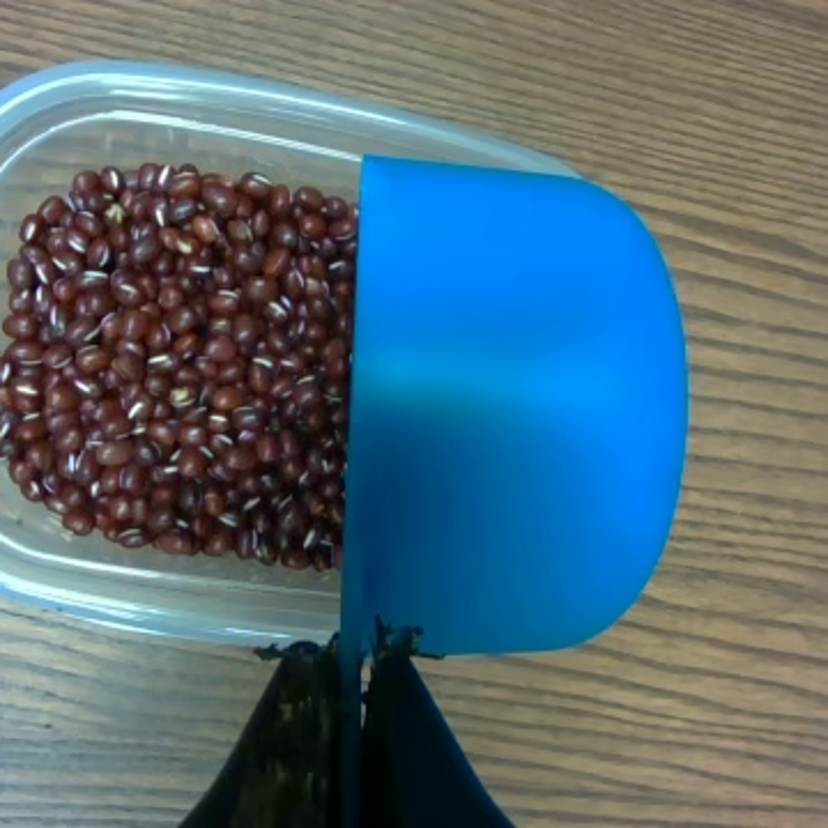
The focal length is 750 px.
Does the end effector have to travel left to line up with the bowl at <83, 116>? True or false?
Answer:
true
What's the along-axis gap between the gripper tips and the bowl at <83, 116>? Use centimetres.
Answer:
Close to 9.6 cm.
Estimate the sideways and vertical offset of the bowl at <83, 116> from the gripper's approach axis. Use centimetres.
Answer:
It's 6.0 cm left and 6.3 cm up in the gripper's frame.
